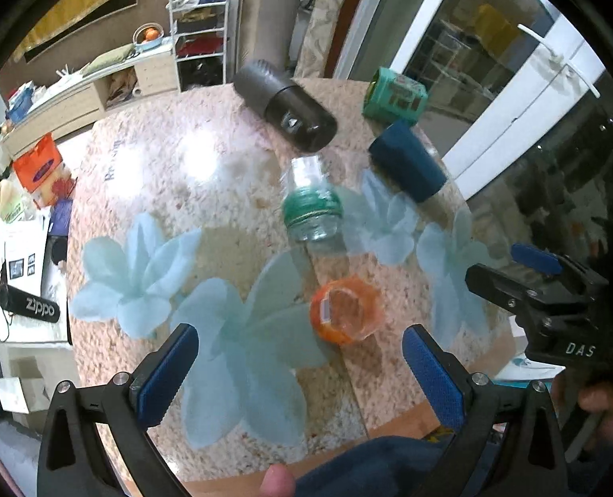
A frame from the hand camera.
Prompt: Give the 3D distance separating the surface at [201, 449] and the surface at [307, 422]. In centimeters, please. Answer in a sentence.
Response: Between the surface at [201, 449] and the surface at [307, 422], the distance is 12.6 centimeters.

Prompt: camera to the surface at [346, 181] distance pls
In centimeters, please. Answer in a sentence.
Response: The depth of the surface at [346, 181] is 33.9 centimeters.

Prompt: Compute the depth of the surface at [307, 422] in camera coordinates. In centimeters, please. Answer in a sentence.
Response: Measured from the camera, the surface at [307, 422] is 21.7 centimeters away.

Prompt: Find the distance between the surface at [142, 303] and the surface at [222, 266]. In centimeters, please. Answer in a sentence.
Response: The estimated distance from the surface at [222, 266] to the surface at [142, 303] is 10.6 centimeters.

Prompt: Tell me how far into the scene the surface at [142, 303] sits, measured from the camera. In centimeters, please. Answer in a sentence.
Response: Measured from the camera, the surface at [142, 303] is 22.6 centimeters away.

